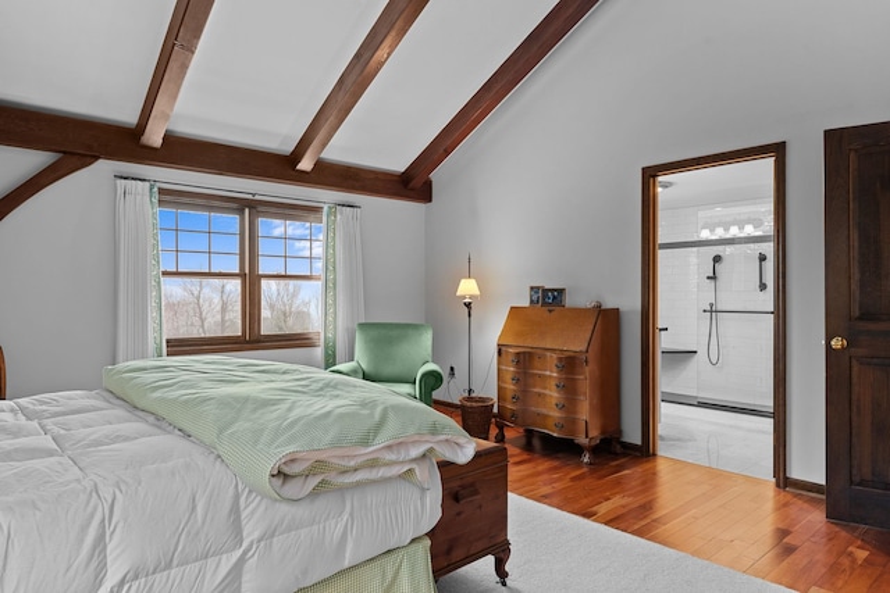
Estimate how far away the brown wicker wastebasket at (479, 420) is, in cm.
469.1
